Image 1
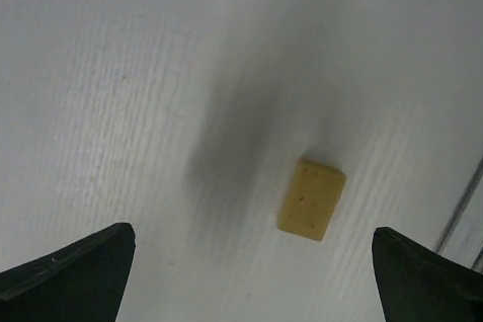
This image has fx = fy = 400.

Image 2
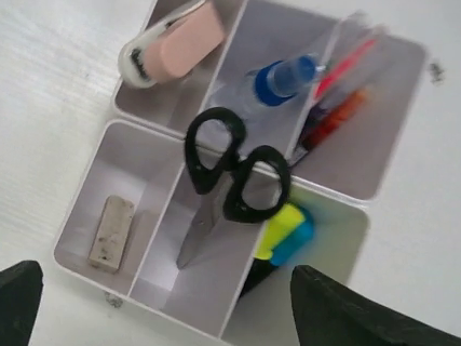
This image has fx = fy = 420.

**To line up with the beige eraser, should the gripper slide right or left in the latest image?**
left

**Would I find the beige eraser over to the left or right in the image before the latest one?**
right

